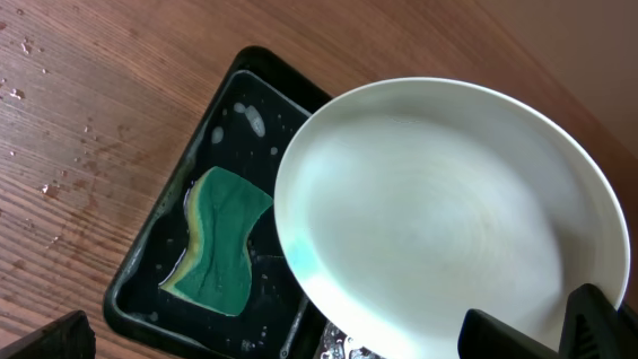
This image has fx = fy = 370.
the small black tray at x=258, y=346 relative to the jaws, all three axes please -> I'd say 18mm left, 203mm down and 179mm forward.
